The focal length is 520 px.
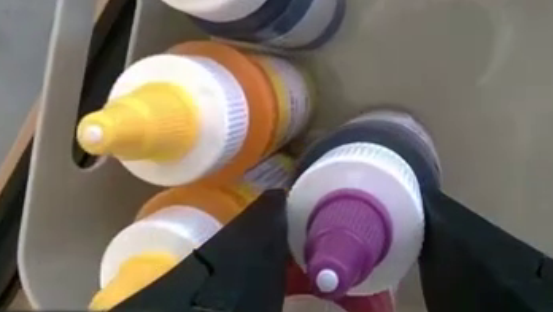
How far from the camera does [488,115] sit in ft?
0.58

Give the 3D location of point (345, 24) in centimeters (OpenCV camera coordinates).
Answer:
(2.5, -4.8, 18.3)

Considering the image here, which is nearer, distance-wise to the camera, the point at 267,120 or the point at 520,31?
the point at 267,120

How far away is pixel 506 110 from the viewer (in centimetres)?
17.4

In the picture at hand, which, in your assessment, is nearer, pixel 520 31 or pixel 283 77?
pixel 283 77

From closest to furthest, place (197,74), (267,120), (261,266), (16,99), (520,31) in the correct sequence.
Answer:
(261,266), (197,74), (267,120), (520,31), (16,99)

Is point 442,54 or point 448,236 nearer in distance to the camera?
point 448,236

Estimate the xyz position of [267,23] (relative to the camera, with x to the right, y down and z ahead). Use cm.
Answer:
(-0.2, -3.1, 11.8)

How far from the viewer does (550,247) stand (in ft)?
0.58

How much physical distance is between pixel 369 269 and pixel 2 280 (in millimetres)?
200

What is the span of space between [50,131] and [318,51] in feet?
0.32

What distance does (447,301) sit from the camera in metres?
0.09

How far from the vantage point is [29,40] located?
120.1cm

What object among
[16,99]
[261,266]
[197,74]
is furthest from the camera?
[16,99]

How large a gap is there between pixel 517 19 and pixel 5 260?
22.4cm

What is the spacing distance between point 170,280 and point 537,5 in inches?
6.11

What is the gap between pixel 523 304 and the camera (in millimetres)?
62

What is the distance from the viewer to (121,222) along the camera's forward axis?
0.549ft

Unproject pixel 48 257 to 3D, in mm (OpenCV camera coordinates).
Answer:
(-60, 26, 140)

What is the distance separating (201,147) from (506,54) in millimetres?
121

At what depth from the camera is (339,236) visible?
8.6 cm

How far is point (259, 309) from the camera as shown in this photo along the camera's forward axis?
0.250 ft

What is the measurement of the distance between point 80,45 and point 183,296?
0.10 meters
